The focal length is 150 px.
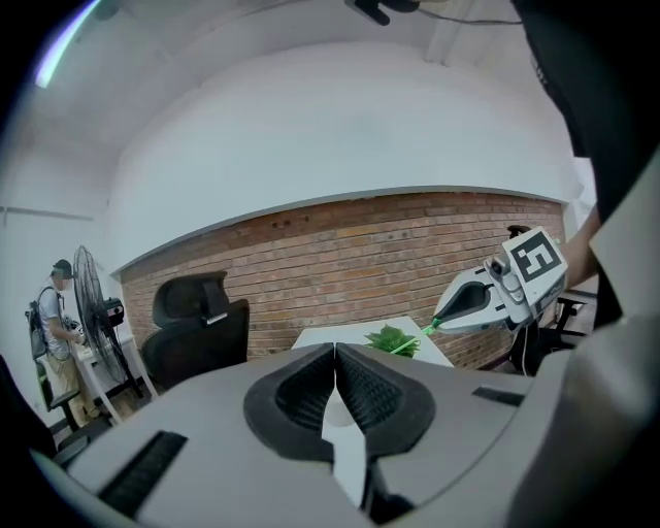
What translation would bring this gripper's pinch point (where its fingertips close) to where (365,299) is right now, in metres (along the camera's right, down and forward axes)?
(0.186, 0.146, 0.755)

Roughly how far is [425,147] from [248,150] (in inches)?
39.61

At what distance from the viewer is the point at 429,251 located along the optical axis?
0.834m

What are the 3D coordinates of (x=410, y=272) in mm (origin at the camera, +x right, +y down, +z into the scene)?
(461, 47, 846)

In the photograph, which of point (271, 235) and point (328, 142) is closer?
point (328, 142)

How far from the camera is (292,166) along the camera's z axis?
71.7 centimetres

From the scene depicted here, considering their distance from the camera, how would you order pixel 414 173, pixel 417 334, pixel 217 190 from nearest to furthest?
pixel 417 334
pixel 414 173
pixel 217 190

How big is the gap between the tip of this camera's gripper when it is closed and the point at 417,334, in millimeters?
670

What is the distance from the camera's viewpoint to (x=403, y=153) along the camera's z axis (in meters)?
0.671

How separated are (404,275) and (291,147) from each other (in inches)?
37.50

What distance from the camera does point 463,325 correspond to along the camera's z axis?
0.169 metres

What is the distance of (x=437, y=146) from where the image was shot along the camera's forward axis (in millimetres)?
651

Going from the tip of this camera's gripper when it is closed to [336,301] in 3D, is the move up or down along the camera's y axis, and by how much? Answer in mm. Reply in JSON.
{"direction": "down", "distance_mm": 158}

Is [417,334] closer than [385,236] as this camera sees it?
Yes

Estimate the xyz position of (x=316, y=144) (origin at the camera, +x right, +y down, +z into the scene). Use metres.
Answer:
(-0.081, -0.631, 0.698)

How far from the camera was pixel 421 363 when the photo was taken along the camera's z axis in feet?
0.225

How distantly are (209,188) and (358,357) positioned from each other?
3.765ft

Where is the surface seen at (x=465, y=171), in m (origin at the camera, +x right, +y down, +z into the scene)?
(0.775, -0.539, 0.654)

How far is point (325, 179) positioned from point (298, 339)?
82.5cm

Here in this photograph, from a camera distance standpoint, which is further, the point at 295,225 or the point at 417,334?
the point at 295,225

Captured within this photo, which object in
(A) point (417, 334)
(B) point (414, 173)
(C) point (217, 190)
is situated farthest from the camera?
(C) point (217, 190)

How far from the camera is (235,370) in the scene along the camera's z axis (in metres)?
0.062

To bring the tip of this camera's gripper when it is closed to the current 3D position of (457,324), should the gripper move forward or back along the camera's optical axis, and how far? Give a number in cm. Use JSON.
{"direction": "forward", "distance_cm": 6.6}

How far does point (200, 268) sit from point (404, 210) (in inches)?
55.19

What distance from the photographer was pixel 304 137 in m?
0.699

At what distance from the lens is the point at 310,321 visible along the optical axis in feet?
2.899

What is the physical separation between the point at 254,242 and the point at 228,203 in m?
0.274
